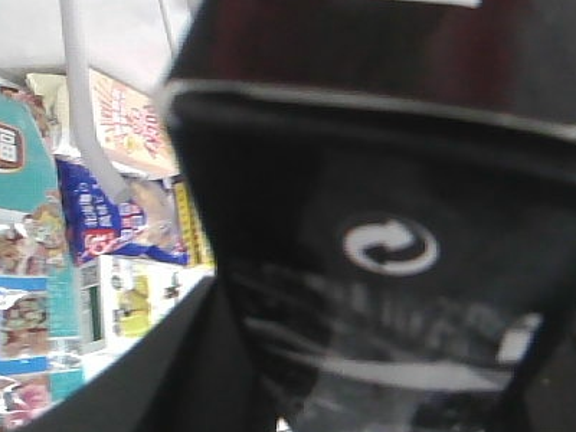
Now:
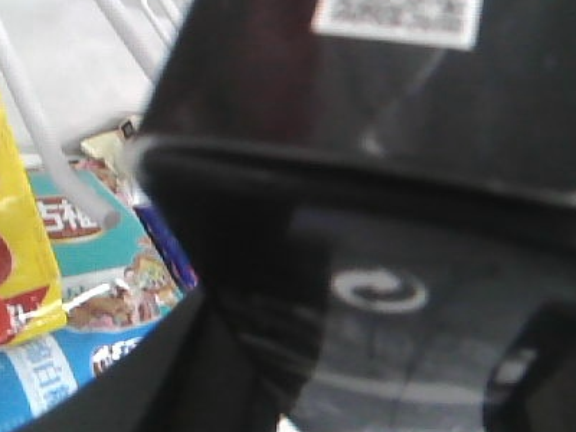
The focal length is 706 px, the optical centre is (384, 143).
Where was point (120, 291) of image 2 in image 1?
[16, 236]
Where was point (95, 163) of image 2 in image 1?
[33, 99]
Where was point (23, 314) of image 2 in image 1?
out of view
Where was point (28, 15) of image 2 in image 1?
out of view
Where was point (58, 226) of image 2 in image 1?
out of view
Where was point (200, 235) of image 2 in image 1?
on the gripper
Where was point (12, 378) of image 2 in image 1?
out of view
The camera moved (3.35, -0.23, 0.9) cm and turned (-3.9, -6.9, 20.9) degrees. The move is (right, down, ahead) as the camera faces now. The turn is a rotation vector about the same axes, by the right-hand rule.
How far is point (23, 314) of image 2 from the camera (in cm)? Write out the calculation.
In image 1: out of view, so can't triangulate
Depth ≈ 49.2 cm
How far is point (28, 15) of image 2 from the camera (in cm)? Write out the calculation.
In image 1: out of view, so can't triangulate
Depth ≈ 55.0 cm
